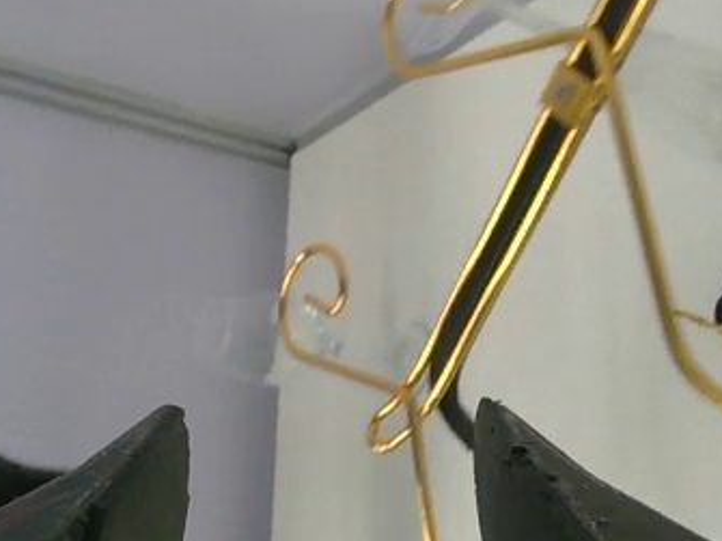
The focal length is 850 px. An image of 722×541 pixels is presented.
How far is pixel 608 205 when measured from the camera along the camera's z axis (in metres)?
0.607

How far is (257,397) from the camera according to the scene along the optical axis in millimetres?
1020

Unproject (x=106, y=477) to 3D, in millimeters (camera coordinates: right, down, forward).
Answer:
(-32, 26, 105)

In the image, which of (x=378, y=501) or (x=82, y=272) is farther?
(x=82, y=272)

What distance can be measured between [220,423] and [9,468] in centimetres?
50.8

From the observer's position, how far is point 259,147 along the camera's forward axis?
107.8 cm

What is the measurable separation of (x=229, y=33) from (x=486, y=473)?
781 millimetres

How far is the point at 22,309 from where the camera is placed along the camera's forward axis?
89.2 centimetres

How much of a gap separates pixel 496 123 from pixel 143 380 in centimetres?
49.0

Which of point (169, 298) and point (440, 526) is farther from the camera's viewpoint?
point (169, 298)

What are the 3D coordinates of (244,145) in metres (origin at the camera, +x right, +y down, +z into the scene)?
(-0.146, -0.156, 1.067)

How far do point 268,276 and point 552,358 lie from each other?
51.4 cm

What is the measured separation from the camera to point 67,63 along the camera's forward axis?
92.0 cm

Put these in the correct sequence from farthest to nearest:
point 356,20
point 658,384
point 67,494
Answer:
point 356,20 → point 658,384 → point 67,494

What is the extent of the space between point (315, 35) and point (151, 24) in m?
0.162

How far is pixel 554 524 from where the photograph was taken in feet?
0.305

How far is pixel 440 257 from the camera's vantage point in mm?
761

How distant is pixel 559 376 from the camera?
0.617 m

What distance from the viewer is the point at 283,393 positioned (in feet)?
3.163

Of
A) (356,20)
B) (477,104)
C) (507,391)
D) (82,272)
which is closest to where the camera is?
(507,391)

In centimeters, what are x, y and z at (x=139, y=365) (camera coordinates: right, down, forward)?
(-25.1, 10.8, 95.0)

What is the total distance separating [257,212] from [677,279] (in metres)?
0.630
